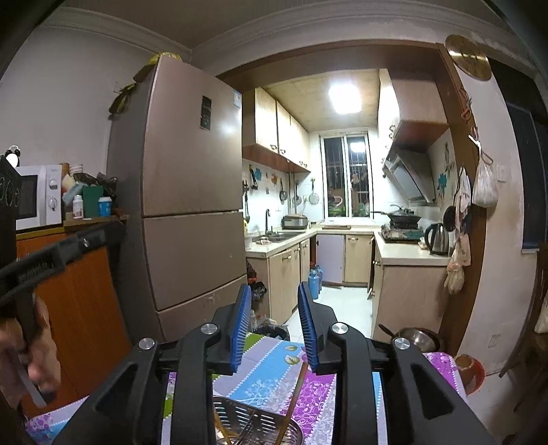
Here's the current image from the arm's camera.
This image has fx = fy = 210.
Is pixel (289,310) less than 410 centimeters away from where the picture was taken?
Yes.
